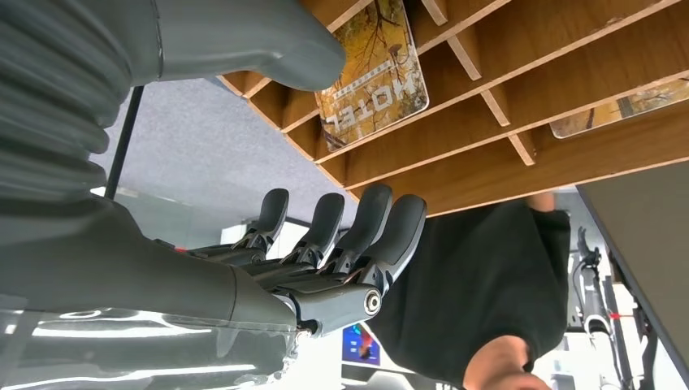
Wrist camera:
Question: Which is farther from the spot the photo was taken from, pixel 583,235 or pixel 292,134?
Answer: Pixel 583,235.

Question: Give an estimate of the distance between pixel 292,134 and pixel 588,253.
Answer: 204 centimetres.

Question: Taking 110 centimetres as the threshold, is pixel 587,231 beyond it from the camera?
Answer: Yes.

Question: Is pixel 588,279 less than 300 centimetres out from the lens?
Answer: Yes.

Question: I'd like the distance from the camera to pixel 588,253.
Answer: 175 centimetres.

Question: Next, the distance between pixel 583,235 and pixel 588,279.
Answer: 24 centimetres.

